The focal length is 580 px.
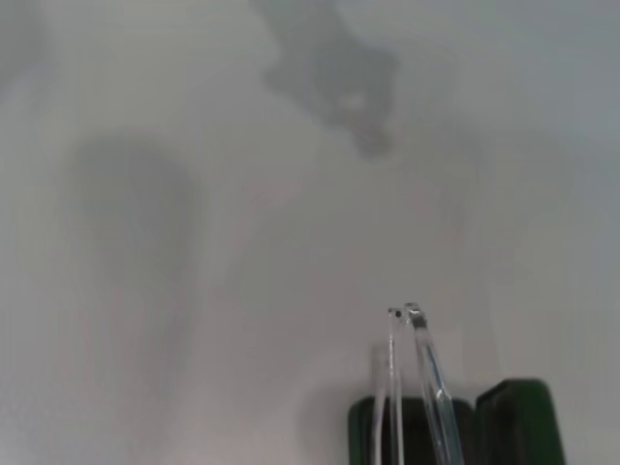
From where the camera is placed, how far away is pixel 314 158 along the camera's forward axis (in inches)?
14.24

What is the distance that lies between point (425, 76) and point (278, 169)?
0.150 m

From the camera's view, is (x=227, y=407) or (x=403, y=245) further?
(x=403, y=245)

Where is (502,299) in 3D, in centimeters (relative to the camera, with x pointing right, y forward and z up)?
(11.1, 35.3, -3.9)

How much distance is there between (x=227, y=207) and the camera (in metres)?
0.322

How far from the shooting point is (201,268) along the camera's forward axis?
301 mm

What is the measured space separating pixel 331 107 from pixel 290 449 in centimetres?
21.7

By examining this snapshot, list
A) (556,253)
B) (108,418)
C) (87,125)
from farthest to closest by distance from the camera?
(556,253) → (87,125) → (108,418)

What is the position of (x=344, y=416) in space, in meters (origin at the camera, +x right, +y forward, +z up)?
(0.014, 0.291, -0.090)

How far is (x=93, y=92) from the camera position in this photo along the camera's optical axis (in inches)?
13.03

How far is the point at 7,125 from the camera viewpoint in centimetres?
30.5

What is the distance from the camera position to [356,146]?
1.238 ft

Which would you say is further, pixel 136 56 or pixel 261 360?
pixel 136 56

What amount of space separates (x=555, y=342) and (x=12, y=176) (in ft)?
1.026

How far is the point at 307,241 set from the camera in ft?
1.079

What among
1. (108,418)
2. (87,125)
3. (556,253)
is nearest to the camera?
(108,418)

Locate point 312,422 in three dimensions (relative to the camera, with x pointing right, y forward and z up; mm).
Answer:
(-2, 284, -91)

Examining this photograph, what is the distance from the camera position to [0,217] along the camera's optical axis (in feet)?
0.926

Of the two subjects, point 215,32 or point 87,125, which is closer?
point 87,125

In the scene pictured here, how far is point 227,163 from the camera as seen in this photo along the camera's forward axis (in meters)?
0.337

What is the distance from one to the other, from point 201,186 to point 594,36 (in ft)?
1.265

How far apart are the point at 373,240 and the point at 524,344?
0.106 meters

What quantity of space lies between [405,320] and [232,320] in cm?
9.7
